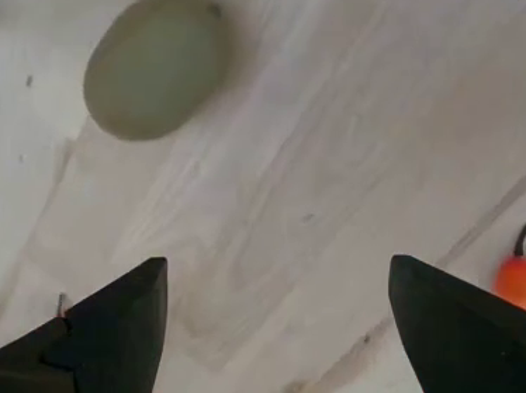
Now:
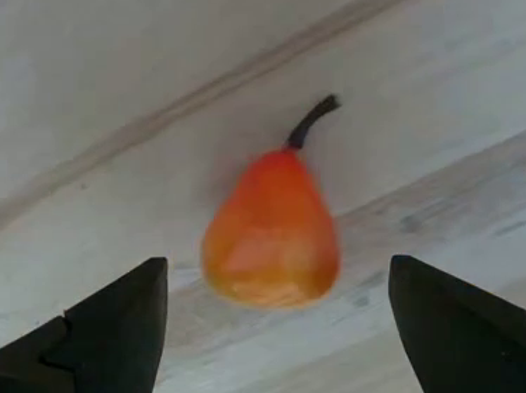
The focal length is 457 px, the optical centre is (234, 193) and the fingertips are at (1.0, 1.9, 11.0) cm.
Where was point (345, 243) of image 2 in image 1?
out of view
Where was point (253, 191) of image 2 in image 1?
[506, 283]
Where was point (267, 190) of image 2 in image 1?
[513, 280]
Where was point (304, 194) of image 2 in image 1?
out of view
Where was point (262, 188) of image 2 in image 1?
[509, 280]
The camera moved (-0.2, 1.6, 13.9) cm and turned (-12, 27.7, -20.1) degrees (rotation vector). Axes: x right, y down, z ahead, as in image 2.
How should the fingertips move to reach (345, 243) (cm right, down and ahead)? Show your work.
In image 1: out of view, so can't triangulate
Estimated depth ≈ 12.4 cm
Right of the camera = (x − centre x) × depth / focal length = (345 − 234) × 12.4 / 457 = 3.0 cm
Down from the camera = (y − centre y) × depth / focal length = (243 − 193) × 12.4 / 457 = 1.4 cm
From the fingertips = (right, down, depth) − fingertips = (3.0, 1.4, 12.4) − (1.0, 1.9, 11.0) = (2.0, -0.5, 1.4) cm
If I closed now, would that point be between the fingertips? no
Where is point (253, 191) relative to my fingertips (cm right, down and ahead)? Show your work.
In image 1: (506, 283)
Lens distortion: small, but the shift is too small to rely on once the turn is undone
Estimated depth ≈ 10.4 cm
Right of the camera = (x − centre x) × depth / focal length = (253 − 234) × 10.4 / 457 = 0.4 cm
Down from the camera = (y − centre y) × depth / focal length = (191 − 193) × 10.4 / 457 = 0.0 cm
From the fingertips = (right, down, depth) − fingertips = (0.4, 0.0, 10.4) − (1.0, 1.9, 11.0) = (-0.6, -1.9, -0.6) cm
If I closed now, would that point be between the fingertips? no
